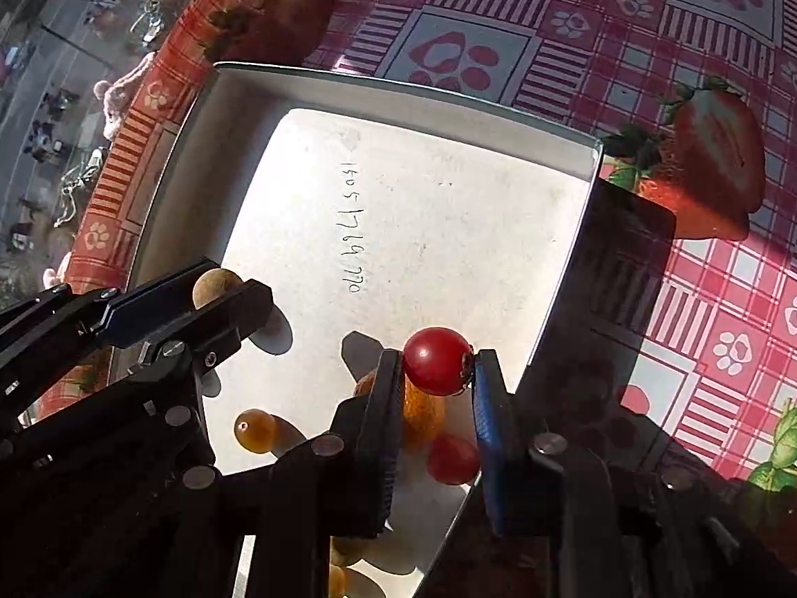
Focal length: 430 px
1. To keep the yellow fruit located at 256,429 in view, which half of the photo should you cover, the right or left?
right
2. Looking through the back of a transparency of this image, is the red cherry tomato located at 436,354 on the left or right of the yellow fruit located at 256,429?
left
